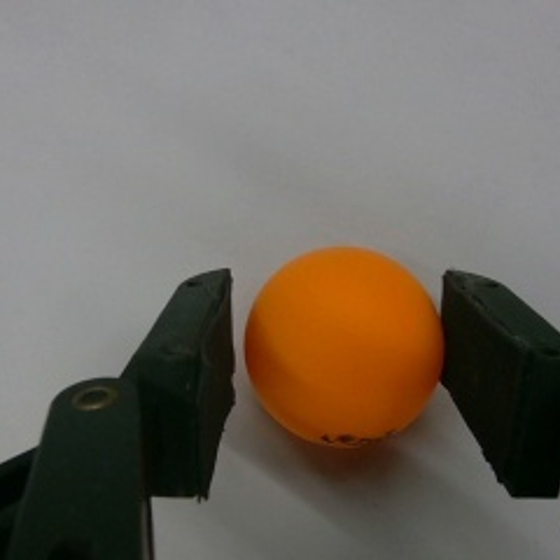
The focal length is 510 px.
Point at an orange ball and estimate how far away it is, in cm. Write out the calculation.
Position in the image: (341, 330)
Edge pixels: (344, 248), (344, 446)
Size in the image = 446 − 248 = 198 px
Actual size ≈ 3.4 cm
Depth = focal length × actual size / size in the image = 510 × 3.4 / 198 = 8.8 cm
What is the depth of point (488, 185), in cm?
14.3
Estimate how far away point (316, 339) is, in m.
0.084
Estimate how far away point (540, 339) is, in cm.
7.1
